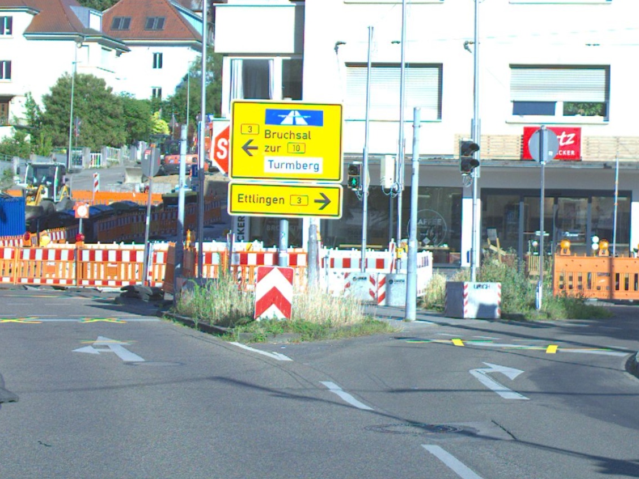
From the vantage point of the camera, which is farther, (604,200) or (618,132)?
(604,200)

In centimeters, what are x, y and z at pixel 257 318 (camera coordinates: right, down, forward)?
(-86, 109, 2716)

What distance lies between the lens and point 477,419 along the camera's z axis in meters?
15.9

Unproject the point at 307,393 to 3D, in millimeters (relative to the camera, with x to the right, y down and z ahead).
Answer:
(-112, 1451, 18450)

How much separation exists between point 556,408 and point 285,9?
3462cm

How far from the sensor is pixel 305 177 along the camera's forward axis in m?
29.1

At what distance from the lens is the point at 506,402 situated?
17.6 metres

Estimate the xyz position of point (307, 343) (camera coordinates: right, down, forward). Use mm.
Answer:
(-164, 1395, 26303)

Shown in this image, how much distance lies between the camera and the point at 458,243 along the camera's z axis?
4952 cm

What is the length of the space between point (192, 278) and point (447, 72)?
553 inches

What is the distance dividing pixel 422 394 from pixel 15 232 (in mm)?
40748

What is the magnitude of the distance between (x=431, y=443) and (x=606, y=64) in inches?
1397

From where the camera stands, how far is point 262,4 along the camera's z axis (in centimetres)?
5083

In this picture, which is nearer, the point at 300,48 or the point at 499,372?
the point at 499,372

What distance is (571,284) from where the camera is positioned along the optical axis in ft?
139

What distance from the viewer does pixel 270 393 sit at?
18.5 meters

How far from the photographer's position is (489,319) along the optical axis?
32025 mm

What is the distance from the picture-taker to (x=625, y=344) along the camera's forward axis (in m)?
27.2

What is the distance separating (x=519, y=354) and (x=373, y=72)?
25974mm

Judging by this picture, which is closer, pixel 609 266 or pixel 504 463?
pixel 504 463

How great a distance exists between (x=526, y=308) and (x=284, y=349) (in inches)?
363

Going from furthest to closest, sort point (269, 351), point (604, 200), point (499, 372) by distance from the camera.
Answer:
point (604, 200)
point (269, 351)
point (499, 372)

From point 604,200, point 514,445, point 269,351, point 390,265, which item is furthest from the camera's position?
point 604,200
